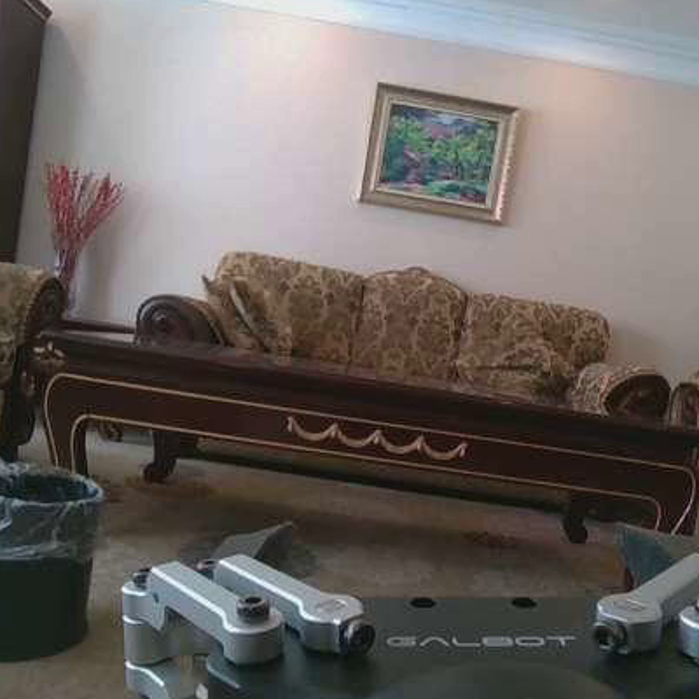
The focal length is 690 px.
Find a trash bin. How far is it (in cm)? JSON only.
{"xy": [18, 523], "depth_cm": 107.4}
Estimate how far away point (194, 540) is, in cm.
182.0
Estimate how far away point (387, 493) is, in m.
2.81
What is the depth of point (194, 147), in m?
3.69
